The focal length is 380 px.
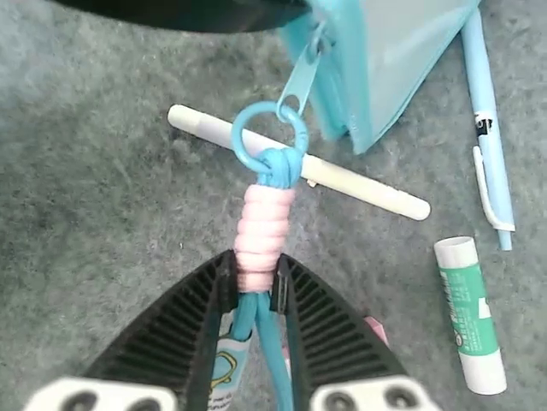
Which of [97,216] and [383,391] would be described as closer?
[383,391]

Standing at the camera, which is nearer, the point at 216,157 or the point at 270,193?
the point at 270,193

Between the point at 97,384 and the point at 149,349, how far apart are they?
0.015m

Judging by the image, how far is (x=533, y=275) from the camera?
22.3cm

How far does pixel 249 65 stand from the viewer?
199 millimetres

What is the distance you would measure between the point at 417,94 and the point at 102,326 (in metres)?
0.203

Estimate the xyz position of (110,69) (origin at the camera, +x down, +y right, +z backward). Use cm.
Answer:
(-6.7, -8.4, -19.0)

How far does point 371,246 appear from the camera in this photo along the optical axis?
8.22 inches

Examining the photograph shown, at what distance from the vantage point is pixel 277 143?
196 mm

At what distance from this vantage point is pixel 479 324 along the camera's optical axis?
0.648 ft

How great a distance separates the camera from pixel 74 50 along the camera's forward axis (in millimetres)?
188

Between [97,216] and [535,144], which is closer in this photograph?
[97,216]

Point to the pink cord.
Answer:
(263, 218)

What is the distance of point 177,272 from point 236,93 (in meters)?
0.096

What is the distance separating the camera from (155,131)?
0.632ft

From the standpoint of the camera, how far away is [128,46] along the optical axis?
19.1 centimetres

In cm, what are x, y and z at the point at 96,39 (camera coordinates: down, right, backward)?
(-8.1, -9.1, -18.9)

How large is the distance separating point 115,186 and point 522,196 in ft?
0.729
